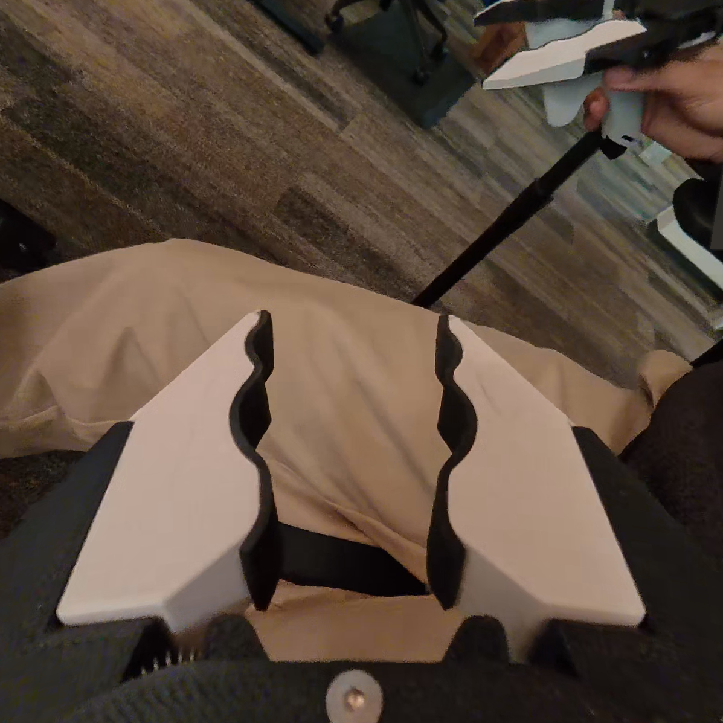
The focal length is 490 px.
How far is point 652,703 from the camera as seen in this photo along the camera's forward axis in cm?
5.3

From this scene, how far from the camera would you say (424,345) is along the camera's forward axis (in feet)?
0.968

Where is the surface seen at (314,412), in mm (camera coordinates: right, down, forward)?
(-26, 28, 262)

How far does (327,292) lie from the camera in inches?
12.08

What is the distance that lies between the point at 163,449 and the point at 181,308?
20.7 cm

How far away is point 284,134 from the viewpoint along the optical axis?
141.1 centimetres

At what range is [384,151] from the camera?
165.2 centimetres

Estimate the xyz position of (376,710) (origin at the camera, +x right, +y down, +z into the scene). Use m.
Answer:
(0.001, 0.037, 0.050)

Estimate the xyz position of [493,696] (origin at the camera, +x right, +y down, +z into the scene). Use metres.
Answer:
(0.014, 0.035, 0.050)

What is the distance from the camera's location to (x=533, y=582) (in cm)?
6.5

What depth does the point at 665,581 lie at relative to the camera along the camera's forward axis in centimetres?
6.5

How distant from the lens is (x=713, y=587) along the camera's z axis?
0.213 ft

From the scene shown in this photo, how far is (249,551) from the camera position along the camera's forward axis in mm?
69

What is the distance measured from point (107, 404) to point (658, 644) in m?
0.280
